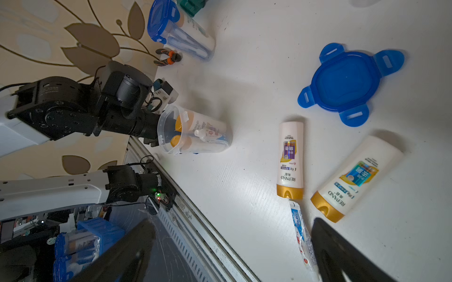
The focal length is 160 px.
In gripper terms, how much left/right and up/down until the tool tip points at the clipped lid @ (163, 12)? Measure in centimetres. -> Left by 13 cm; up by 16 cm.
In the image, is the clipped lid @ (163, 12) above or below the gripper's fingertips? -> Above.
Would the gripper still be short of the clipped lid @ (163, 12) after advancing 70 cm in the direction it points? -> No.
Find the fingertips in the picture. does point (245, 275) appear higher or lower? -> Lower.
